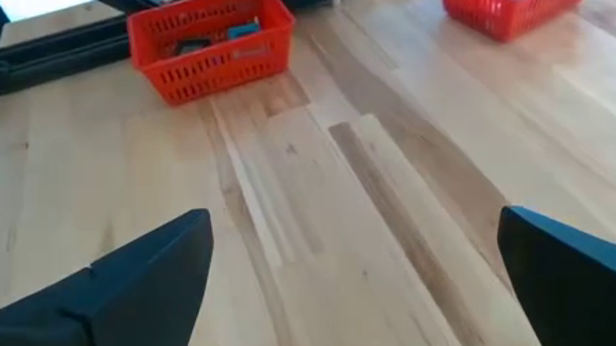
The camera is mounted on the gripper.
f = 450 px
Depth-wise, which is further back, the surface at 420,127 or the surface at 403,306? surface at 420,127
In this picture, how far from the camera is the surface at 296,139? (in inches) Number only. 15.5
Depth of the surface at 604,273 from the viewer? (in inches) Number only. 2.9
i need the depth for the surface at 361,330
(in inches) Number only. 10.9
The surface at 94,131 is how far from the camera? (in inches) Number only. 17.2
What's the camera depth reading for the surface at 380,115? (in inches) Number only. 15.8
